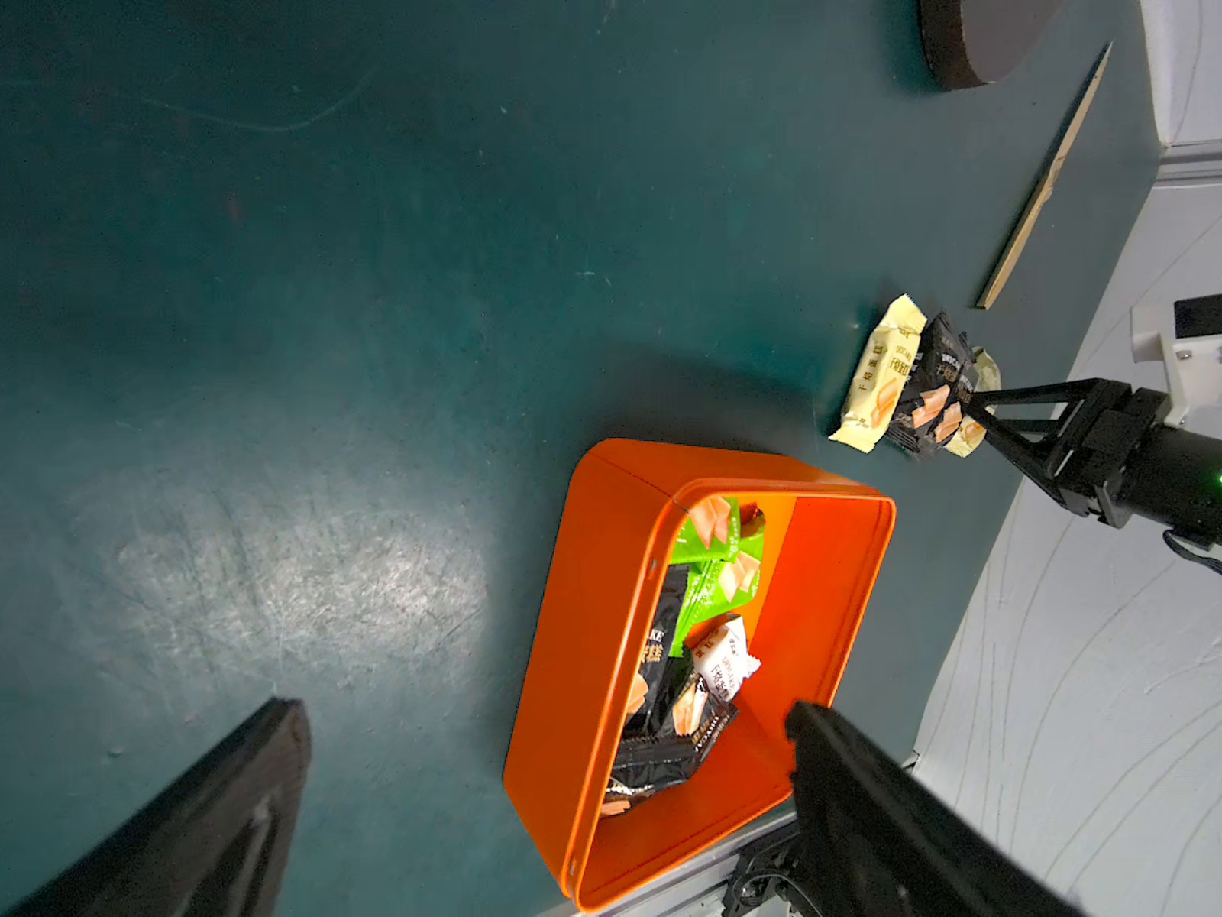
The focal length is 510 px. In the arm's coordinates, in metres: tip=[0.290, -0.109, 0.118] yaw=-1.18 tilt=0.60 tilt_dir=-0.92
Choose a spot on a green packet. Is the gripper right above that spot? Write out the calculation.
Green packet: pixel (721, 581)
Going straight down, the gripper lands at: (382, 514)
Offset right in the picture ≈ 0.164 m
Offset up in the picture ≈ -0.072 m
Picture right, in the arm's axes = (cos(yaw), sin(yaw)) = (cos(-1.18), sin(-1.18)) = (0.381, -0.925)
Picture up, in the arm's axes = (-sin(yaw), cos(yaw)) = (0.925, 0.381)
Move = offset right · picture right + offset up · picture up = 0.164 · (0.381, -0.925) + (-0.072) · (0.925, 0.381) = (-0.004, -0.179) m
New position = tip + move = (0.290, -0.109) + (-0.004, -0.179) = (0.286, -0.288) m
Distance to move = √((-0.004)² + (-0.179)²) = 0.179 m
Lined up (within 0.02 m)? 0.179 ≥ 0.02, so no
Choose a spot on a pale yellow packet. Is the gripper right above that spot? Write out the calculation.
Pale yellow packet: pixel (884, 367)
Going straight down, the gripper lands at: (382, 514)
Offset right in the picture ≈ 0.300 m
Offset up in the picture ≈ 0.019 m
Picture right, in the arm's axes = (cos(yaw), sin(yaw)) = (cos(-1.18), sin(-1.18)) = (0.381, -0.925)
Picture up, in the arm's axes = (-sin(yaw), cos(yaw)) = (0.925, 0.381)
Move = offset right · picture right + offset up · picture up = 0.300 · (0.381, -0.925) + 0.019 · (0.925, 0.381) = (0.132, -0.270) m
New position = tip + move = (0.290, -0.109) + (0.132, -0.270) = (0.422, -0.379) m
Distance to move = √(0.132² + (-0.270)²) = 0.301 m
Lined up (within 0.02 m)? 0.301 ≥ 0.02, so no
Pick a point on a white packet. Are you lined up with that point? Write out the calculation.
White packet: pixel (726, 663)
Going straight down, the gripper lands at: (382, 514)
Offset right in the picture ≈ 0.183 m
Offset up in the picture ≈ -0.134 m
Picture right, in the arm's axes = (cos(yaw), sin(yaw)) = (cos(-1.18), sin(-1.18)) = (0.381, -0.925)
Picture up, in the arm's axes = (-sin(yaw), cos(yaw)) = (0.925, 0.381)
Move = offset right · picture right + offset up · picture up = 0.183 · (0.381, -0.925) + (-0.134) · (0.925, 0.381) = (-0.054, -0.220) m
New position = tip + move = (0.290, -0.109) + (-0.054, -0.220) = (0.236, -0.329) m
Distance to move = √((-0.054)² + (-0.220)²) = 0.227 m
Lined up (within 0.02 m)? 0.227 ≥ 0.02, so no
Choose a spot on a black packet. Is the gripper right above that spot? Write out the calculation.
Black packet: pixel (940, 387)
Going straight down, the gripper lands at: (382, 514)
Offset right in the picture ≈ 0.364 m
Offset up in the picture ≈ 0.002 m
Picture right, in the arm's axes = (cos(yaw), sin(yaw)) = (cos(-1.18), sin(-1.18)) = (0.381, -0.925)
Picture up, in the arm's axes = (-sin(yaw), cos(yaw)) = (0.925, 0.381)
Move = offset right · picture right + offset up · picture up = 0.364 · (0.381, -0.925) + 0.002 · (0.925, 0.381) = (0.141, -0.336) m
New position = tip + move = (0.290, -0.109) + (0.141, -0.336) = (0.431, -0.445) m
Distance to move = √(0.141² + (-0.336)²) = 0.364 m
Lined up (within 0.02 m)? 0.364 ≥ 0.02, so no
